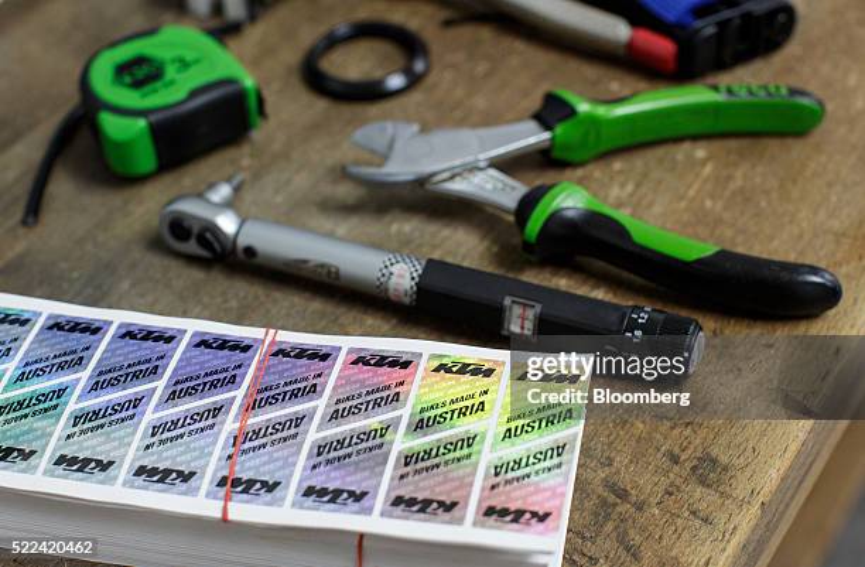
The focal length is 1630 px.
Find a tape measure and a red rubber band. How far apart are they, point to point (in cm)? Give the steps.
Tape measure: pixel (157, 105), depth ≈ 62.2 cm
Red rubber band: pixel (248, 413), depth ≈ 51.9 cm
Difference across the image ≈ 11.9 cm
Depth difference = 62.2 - 51.9 = 10.3 cm
Distance = √(difference across the image² + depth difference²) = √(11.9² + 10.3²) = 15.7 cm
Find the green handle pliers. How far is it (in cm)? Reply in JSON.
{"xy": [597, 221], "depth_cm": 57.7}
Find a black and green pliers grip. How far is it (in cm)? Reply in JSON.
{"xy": [669, 256], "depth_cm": 56.4}
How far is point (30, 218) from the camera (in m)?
0.614
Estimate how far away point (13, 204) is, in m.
0.623
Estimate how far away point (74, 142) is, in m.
0.650
